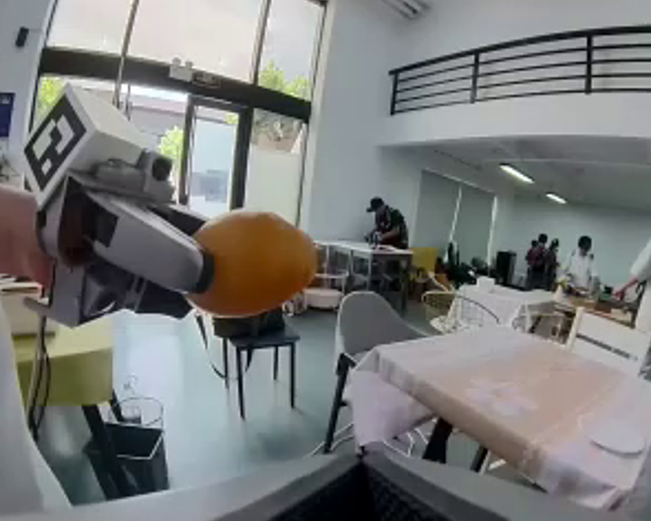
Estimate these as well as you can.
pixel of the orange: <252, 263>
